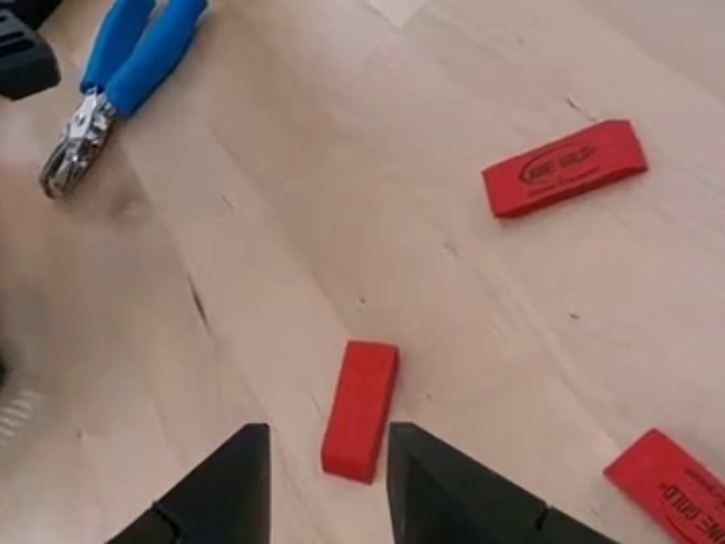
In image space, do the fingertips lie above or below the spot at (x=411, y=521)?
Above.
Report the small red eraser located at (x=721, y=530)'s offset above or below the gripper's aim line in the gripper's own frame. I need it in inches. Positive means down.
2
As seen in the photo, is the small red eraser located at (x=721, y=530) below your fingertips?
Yes.
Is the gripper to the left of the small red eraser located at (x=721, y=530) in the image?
Yes.
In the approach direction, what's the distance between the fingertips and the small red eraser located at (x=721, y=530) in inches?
2
